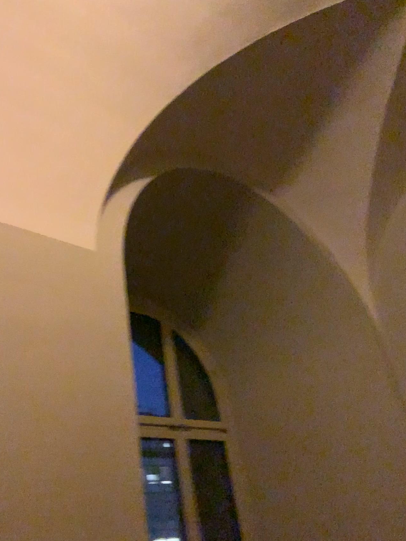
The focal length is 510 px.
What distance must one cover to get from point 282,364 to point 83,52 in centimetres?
285

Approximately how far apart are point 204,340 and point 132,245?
4.09 feet

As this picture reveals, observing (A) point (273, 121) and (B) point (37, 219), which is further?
(A) point (273, 121)

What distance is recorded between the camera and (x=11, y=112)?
2.24 m

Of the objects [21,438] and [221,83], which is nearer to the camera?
[21,438]

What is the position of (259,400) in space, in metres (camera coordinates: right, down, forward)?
(0.48, 1.10, 4.28)

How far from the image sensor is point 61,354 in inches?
76.9

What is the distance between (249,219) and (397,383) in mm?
1649

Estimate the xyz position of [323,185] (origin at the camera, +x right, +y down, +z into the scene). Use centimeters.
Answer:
(95, -67, 398)

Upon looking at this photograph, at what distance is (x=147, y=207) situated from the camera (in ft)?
11.5

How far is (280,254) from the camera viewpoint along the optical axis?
416 centimetres

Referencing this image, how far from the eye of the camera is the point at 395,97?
3578 mm

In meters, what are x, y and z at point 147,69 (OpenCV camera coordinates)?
(-0.29, -1.05, 2.64)

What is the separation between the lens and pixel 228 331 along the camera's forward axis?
4.51m

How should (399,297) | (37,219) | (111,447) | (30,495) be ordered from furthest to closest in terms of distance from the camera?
(399,297)
(37,219)
(111,447)
(30,495)

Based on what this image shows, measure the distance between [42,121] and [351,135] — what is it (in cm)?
234

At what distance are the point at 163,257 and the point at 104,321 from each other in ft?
6.50

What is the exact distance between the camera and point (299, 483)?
3810mm

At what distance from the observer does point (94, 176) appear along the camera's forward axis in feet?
8.27

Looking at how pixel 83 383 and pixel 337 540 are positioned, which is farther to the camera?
pixel 337 540

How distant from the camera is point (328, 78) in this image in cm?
339

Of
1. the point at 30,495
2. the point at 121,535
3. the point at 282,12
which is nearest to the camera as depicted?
the point at 30,495

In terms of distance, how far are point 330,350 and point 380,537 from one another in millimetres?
1332
